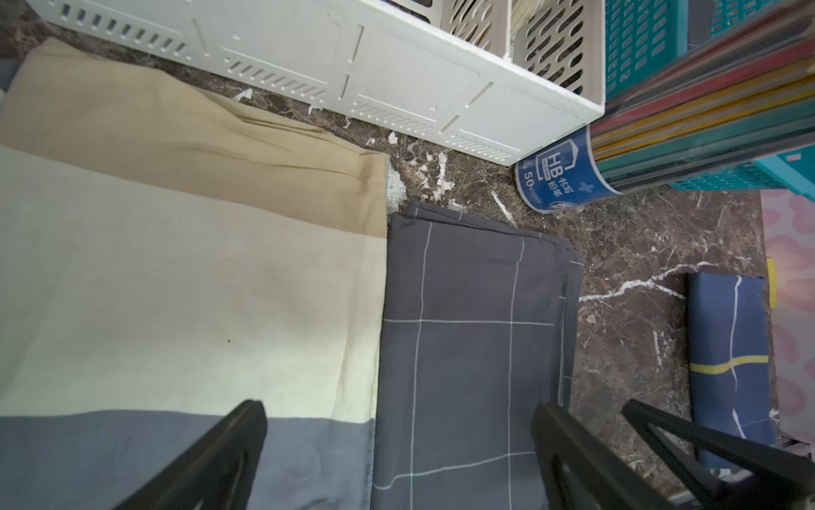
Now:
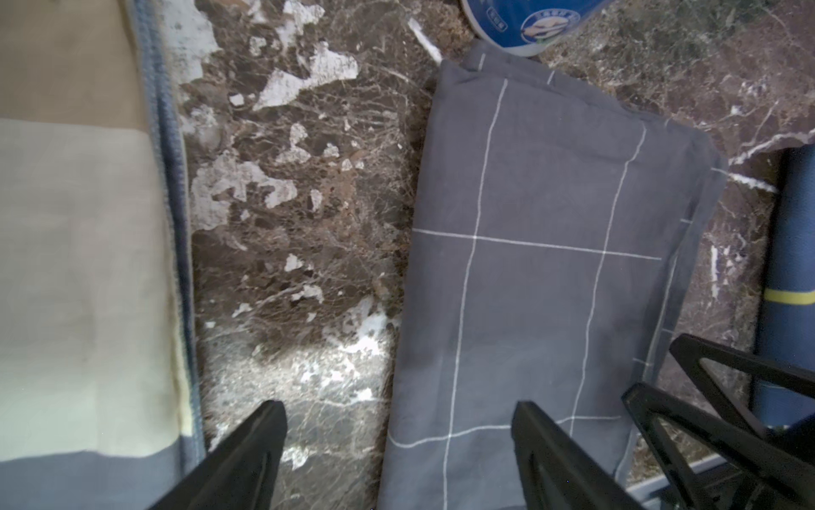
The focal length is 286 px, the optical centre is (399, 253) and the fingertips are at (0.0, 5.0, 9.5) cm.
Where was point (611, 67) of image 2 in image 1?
[587, 221]
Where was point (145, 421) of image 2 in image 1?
[364, 400]
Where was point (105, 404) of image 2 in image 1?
[346, 385]
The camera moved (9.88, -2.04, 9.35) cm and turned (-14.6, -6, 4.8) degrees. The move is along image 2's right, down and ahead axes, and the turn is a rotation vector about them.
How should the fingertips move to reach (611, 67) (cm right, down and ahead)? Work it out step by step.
In image 1: (587, 221)
Lens distortion: small, but non-square pixels can throw off triangulation
Estimated depth ≈ 17.0 cm
Right of the camera ≈ 12.7 cm
Down from the camera ≈ -10.4 cm
Offset = (right, down, depth) - fingertips = (12.7, -10.4, 17.0) - (0.0, 5.0, 9.5) = (12.7, -15.4, 7.5) cm
Between the fingers? no
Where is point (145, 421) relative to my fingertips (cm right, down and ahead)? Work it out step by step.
In image 1: (364, 400)
Lens distortion: small
With the camera's turn undone = (364, 400) rotated by (14.6, 6, -4.8) degrees = (404, 317)
Shift in x = 404 - 145 = 259 px
Pixels from centre = 404 - 399 = 5 px
Depth = (focal length * move right - pixels from centre * move ahead) / shift = (286 * 9.88 - 5 * 9.35) / 259 = (2825.68 - 46.75) / 259 = 2778.93 / 259 = 10.7 cm
Right of the camera ≈ -9.5 cm
Down from the camera ≈ 5.9 cm
Offset = (right, down, depth) - fingertips = (-9.5, 5.9, 10.7) - (0.0, 5.0, 9.5) = (-9.5, 0.9, 1.2) cm
Between the fingers? no
